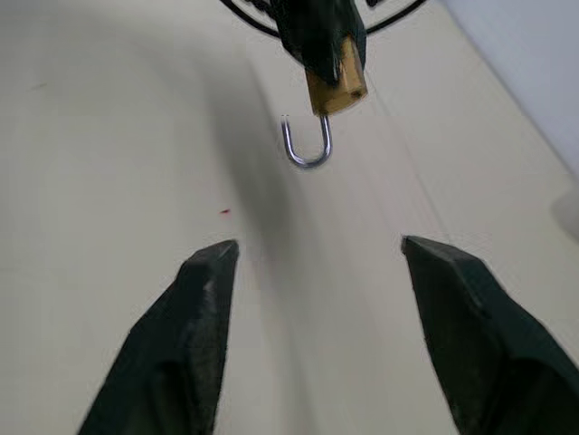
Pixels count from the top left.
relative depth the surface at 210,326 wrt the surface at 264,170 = -22.1cm
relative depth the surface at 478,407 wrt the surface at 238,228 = -18.8cm
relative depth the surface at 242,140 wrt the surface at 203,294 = 23.0cm
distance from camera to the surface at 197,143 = 27.9cm
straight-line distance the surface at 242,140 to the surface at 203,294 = 24.4cm
